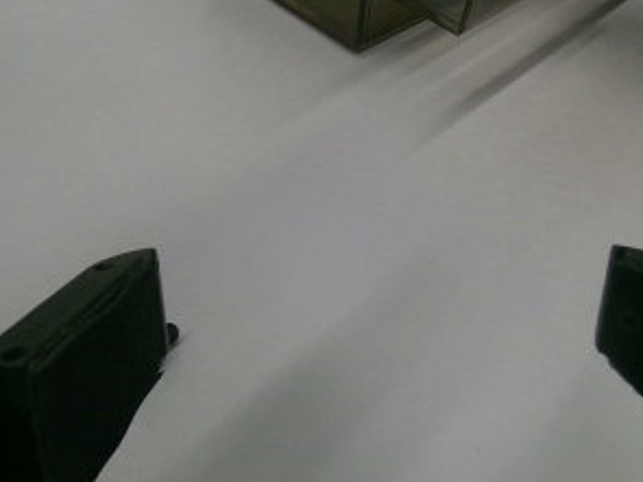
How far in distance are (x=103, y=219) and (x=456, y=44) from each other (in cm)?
20.7

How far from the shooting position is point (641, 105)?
239 mm

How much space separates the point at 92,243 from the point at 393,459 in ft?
0.425

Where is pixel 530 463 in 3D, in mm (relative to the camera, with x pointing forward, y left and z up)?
(137, -62, -65)

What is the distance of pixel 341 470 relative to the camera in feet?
0.443

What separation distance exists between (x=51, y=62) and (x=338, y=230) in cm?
17.6

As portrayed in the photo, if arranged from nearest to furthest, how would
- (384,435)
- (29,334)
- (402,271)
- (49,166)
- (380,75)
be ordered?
(29,334) < (384,435) < (402,271) < (49,166) < (380,75)

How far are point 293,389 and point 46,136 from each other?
0.157m

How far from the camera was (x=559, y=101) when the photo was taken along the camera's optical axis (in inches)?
9.37

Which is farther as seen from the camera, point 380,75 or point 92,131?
point 380,75

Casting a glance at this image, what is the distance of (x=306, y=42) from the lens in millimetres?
259

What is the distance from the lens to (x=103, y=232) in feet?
0.592

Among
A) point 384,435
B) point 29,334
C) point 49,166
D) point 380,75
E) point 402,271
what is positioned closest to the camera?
point 29,334

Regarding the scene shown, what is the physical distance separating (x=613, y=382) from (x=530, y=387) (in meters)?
0.028

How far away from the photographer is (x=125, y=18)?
0.870 ft

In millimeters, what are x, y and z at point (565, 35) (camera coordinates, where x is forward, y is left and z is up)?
(275, -145, 122)

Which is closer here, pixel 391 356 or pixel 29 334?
pixel 29 334

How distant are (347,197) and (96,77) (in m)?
0.142

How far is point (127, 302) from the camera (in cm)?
7.7

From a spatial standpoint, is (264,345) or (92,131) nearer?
(264,345)

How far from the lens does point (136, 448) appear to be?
13.7 centimetres

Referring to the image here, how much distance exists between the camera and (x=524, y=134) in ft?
0.729

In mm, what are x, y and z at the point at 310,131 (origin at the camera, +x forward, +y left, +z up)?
(217, 5, 50)
